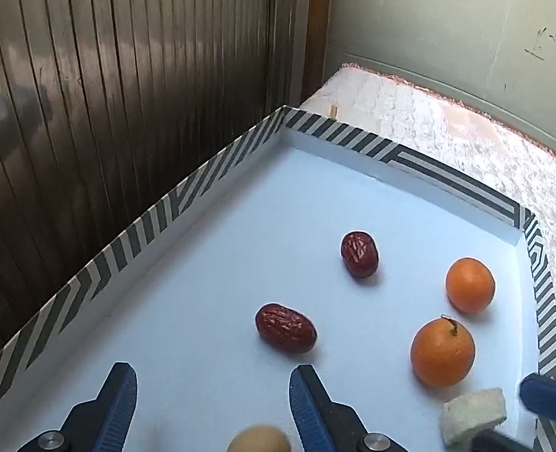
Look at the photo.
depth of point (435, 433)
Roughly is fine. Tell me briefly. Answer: Approximately 5 inches.
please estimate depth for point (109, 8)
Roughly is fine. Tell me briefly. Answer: About 9 inches from the camera.
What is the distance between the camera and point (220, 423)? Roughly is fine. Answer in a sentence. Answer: Point (220, 423) sits about 5 inches away.
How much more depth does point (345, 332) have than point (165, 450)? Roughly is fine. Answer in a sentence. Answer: Point (345, 332) is 2 inches farther back.
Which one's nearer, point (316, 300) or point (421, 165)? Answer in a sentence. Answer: Point (316, 300) is closer to the camera.
